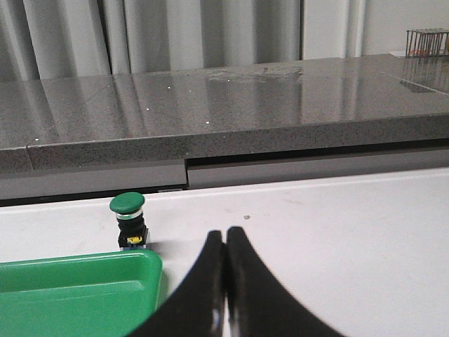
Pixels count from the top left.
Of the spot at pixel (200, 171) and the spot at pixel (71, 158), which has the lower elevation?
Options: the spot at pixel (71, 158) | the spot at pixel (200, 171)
the spot at pixel (200, 171)
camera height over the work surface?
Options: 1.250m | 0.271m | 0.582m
0.271m
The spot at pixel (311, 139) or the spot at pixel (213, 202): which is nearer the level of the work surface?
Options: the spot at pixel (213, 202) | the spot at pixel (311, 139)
the spot at pixel (213, 202)
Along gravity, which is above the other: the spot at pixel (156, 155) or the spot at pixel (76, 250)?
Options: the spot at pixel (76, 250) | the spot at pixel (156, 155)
the spot at pixel (156, 155)
